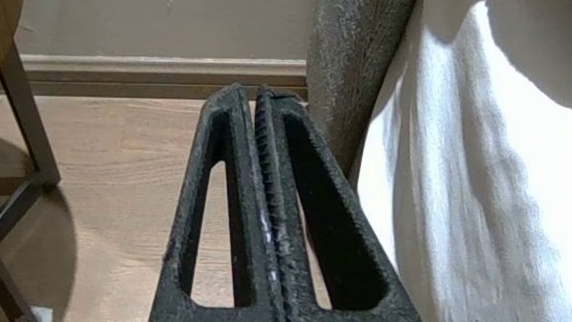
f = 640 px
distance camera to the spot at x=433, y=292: 0.402 meters.
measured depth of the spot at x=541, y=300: 0.304 meters.
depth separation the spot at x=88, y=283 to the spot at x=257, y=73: 0.156 meters.
